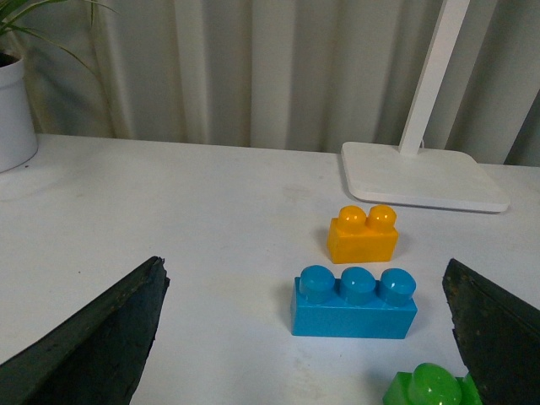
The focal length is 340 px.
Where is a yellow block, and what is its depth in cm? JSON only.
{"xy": [364, 234], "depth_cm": 34.1}
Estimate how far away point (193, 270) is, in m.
0.342
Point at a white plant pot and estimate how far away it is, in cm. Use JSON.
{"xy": [13, 109], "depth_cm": 46.3}
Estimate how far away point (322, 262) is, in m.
0.359
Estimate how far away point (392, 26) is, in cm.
52.2
